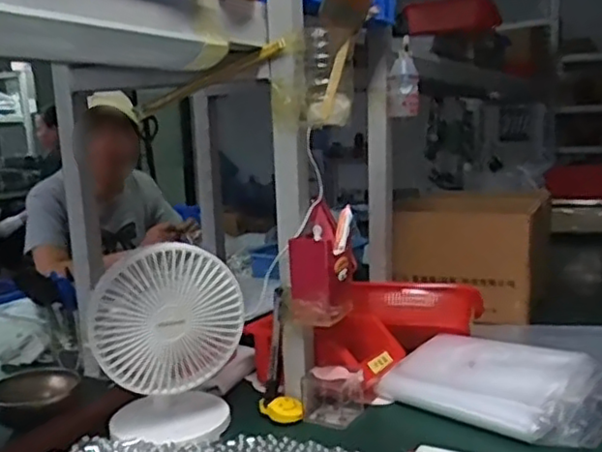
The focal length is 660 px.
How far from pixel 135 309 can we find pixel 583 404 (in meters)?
0.491

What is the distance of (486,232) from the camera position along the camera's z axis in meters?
1.022

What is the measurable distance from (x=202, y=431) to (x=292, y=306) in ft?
0.561

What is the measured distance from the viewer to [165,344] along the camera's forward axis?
0.708m

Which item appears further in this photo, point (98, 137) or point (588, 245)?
point (588, 245)

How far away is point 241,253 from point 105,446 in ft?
2.992

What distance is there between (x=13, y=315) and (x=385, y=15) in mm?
887

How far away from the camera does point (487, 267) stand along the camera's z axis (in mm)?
1057

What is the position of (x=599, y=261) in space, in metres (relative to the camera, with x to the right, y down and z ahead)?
(0.830, 0.100, 1.826)

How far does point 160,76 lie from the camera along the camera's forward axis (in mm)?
829

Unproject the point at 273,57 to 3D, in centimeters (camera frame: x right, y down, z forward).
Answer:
(-3.0, -18.5, 74.1)

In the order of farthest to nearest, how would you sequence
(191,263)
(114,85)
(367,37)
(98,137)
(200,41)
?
(98,137), (367,37), (114,85), (191,263), (200,41)

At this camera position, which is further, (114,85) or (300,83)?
(114,85)

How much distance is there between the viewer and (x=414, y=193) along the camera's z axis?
4.216 feet

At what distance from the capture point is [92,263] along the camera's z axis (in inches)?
36.49

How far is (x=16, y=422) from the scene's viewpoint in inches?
30.22

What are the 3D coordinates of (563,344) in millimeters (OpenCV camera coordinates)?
(399, 179, 992)

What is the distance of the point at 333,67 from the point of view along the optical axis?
73.0cm

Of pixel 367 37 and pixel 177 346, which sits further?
pixel 367 37

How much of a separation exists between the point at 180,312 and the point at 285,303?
0.129 meters

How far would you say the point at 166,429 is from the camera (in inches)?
28.99

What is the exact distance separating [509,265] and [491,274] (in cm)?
3.9

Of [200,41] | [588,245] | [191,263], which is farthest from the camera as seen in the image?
[588,245]
